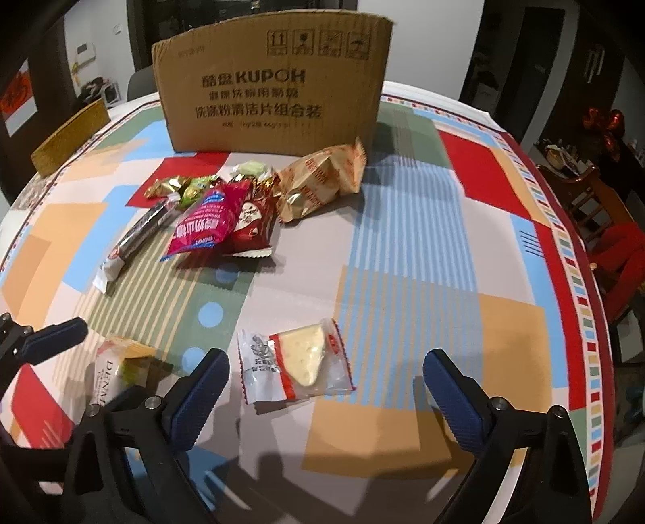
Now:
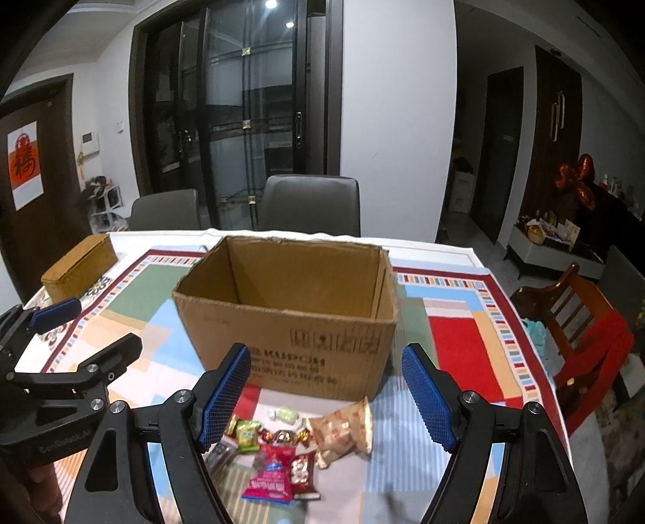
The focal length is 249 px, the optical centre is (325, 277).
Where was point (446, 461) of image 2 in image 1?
[470, 256]
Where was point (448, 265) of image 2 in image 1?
[462, 112]
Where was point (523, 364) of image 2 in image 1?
[547, 204]
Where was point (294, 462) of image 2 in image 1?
[245, 205]
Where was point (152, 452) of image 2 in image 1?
[89, 242]
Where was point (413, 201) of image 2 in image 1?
[429, 83]
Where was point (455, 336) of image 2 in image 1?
[468, 150]
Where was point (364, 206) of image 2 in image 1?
hidden
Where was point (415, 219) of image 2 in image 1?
hidden
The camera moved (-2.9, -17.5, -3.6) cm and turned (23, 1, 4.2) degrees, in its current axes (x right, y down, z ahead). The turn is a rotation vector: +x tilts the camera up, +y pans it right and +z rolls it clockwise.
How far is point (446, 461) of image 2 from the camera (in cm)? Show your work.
Match in image 1: (470, 256)
Lens distortion: too large to triangulate
Depth by eye ≈ 21.1 cm
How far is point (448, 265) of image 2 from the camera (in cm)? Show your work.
Match in image 1: (462, 112)
Lens distortion: too large to triangulate
Depth by eye ≈ 57.5 cm
